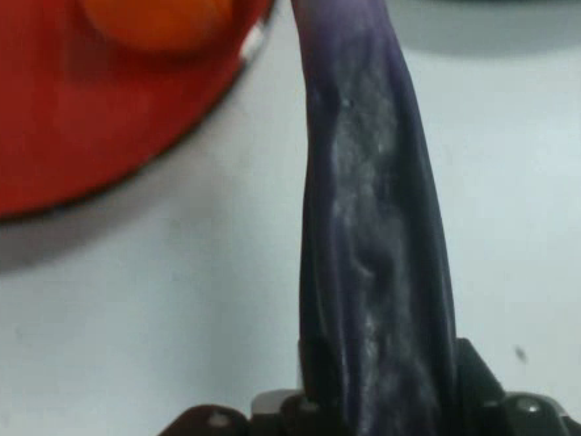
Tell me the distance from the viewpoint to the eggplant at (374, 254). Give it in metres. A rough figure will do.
0.17m.
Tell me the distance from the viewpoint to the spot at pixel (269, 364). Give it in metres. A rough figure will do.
0.30m.
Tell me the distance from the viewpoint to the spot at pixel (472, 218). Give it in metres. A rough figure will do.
0.32m.
